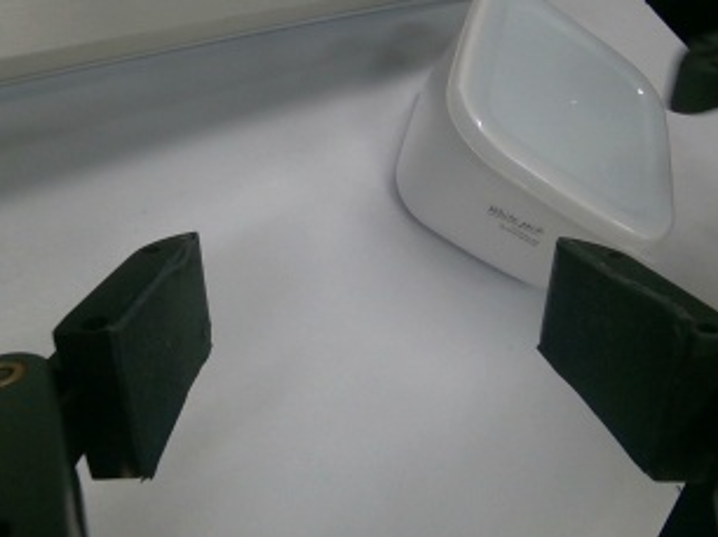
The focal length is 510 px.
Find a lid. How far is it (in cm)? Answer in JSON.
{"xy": [552, 99], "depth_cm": 21.7}
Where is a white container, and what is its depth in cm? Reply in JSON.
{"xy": [533, 160], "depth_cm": 19.3}
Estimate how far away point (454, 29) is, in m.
0.334
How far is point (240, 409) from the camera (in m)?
0.170
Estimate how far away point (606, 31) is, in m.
0.431
